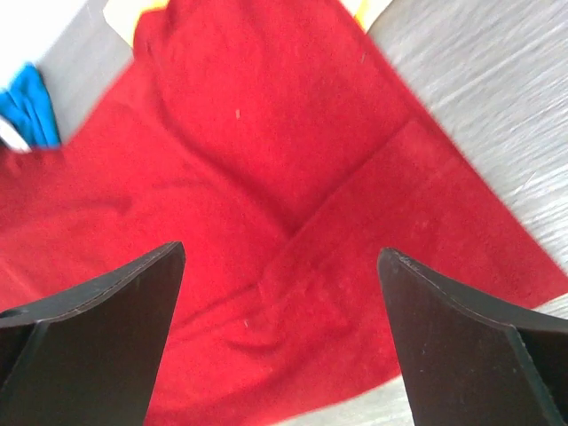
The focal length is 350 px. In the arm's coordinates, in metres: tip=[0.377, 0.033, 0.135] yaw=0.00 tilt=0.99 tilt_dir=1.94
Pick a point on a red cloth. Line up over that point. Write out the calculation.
Red cloth: at (259, 138)
Where the gripper would land: (356, 241)
Offset right in the picture: about -0.076 m
Offset up in the picture: about 0.080 m
Picture right, in the arm's axes = (cos(yaw), sin(yaw)) = (cos(0.00), sin(0.00)) = (1.000, 0.000)
Picture up, in the arm's axes = (-sin(yaw), cos(yaw)) = (0.000, 1.000)
Move = offset right * picture right + offset up * picture up = -0.076 * (1.000, 0.000) + 0.080 * (0.000, 1.000) = (-0.076, 0.080) m
Target = tip + move = (0.377, 0.033) + (-0.076, 0.080) = (0.301, 0.113) m
Distance to move = sqrt((-0.076)^2 + 0.080^2) = 0.110 m
Lined up to begin with (within 0.02 m)? 0.110 >= 0.02, so no
